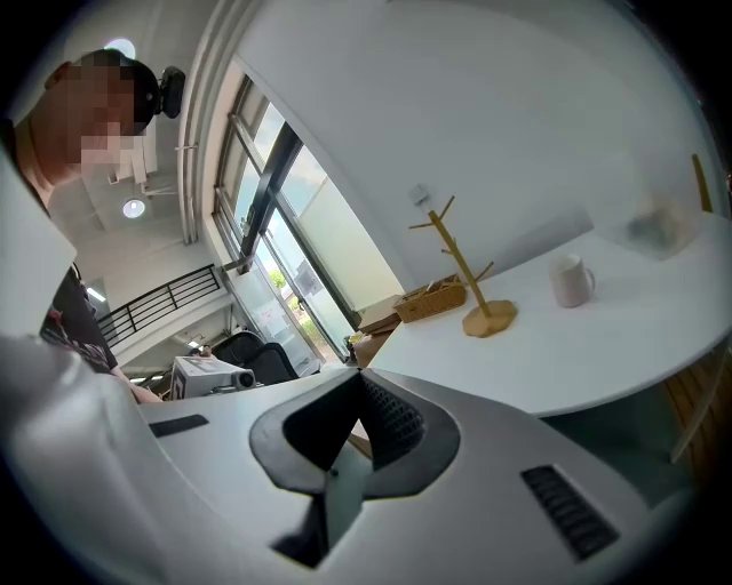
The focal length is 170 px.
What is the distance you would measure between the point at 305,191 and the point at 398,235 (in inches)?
49.21

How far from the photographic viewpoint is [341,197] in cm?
139.4

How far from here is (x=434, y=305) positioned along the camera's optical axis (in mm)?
672

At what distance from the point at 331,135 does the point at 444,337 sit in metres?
1.298

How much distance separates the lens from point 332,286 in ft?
6.209

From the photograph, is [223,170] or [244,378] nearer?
[244,378]

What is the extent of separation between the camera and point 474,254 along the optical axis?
2.512ft

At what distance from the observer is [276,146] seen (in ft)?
4.375

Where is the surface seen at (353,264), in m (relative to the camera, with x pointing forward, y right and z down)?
(1.633, -0.095, -0.227)

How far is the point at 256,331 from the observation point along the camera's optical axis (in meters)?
2.459

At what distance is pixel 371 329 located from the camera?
98.9 centimetres

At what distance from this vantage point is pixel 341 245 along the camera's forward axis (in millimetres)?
1622

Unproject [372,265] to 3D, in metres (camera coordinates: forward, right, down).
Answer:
(1.508, 0.074, -0.200)

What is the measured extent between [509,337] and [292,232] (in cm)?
207.7

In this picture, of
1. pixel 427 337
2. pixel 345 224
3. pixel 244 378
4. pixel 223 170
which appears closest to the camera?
pixel 244 378

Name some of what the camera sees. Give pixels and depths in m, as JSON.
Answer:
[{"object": "mug tree", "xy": [471, 279], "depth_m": 0.413}]

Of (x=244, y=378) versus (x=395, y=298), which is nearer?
(x=244, y=378)

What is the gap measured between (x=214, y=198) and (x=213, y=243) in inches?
40.14
